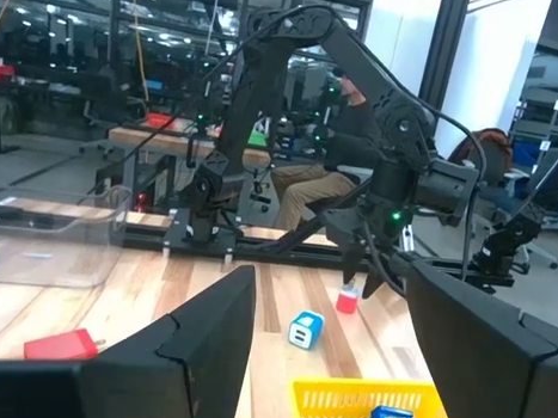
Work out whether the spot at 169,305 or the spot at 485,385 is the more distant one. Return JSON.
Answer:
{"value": "spot at 169,305"}
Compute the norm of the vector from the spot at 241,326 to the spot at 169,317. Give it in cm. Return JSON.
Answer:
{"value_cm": 2.0}
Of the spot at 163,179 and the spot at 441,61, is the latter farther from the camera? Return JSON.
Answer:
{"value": false}
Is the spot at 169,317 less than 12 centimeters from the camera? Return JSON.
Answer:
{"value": true}
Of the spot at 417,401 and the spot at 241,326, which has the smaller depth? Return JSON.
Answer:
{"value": "spot at 241,326"}
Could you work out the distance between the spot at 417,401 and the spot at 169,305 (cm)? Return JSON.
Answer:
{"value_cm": 34.1}
